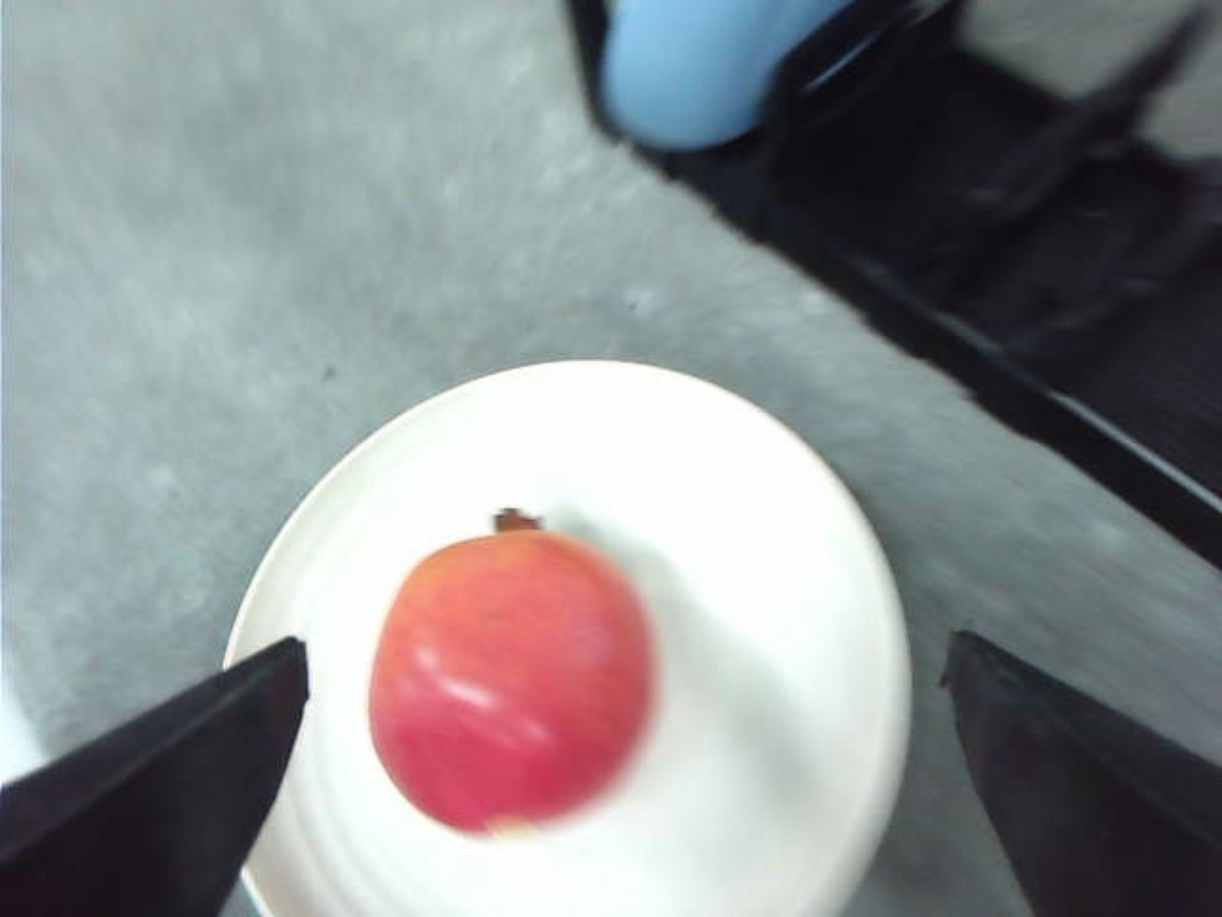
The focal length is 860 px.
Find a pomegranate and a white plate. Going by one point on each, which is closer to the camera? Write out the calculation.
Pomegranate: pixel (514, 679), depth: about 20.6 cm
White plate: pixel (800, 575), depth: about 25.8 cm
Compare the depths: 20.6 < 25.8
Closer: pomegranate
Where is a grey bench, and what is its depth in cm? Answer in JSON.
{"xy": [230, 287], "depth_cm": 36.8}
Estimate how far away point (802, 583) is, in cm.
25.7
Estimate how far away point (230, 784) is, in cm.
9.1
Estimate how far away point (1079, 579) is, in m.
0.26
